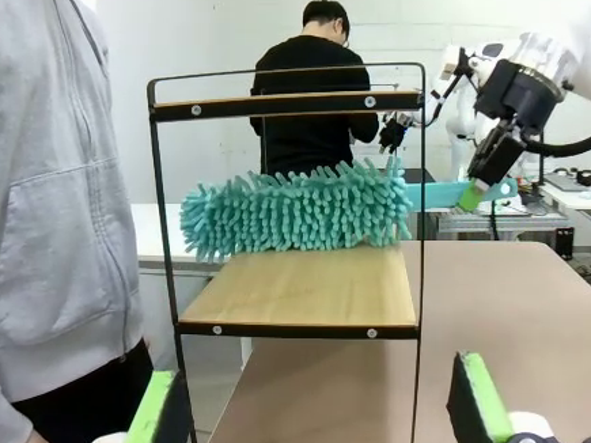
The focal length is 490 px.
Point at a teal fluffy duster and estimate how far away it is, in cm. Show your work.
Location: (349, 205)
Edge pixels: (182, 223), (409, 200)
Span in pixels = sqrt((409 - 182)^2 + (223 - 200)^2) = 228 px
Physical span ≈ 28.3 cm
Depth = focal length * physical span / span in pixels = 490 * 28.3 / 228 = 60.8 cm
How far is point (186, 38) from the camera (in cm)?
293.5
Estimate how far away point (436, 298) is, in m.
0.82
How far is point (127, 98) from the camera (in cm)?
217.8
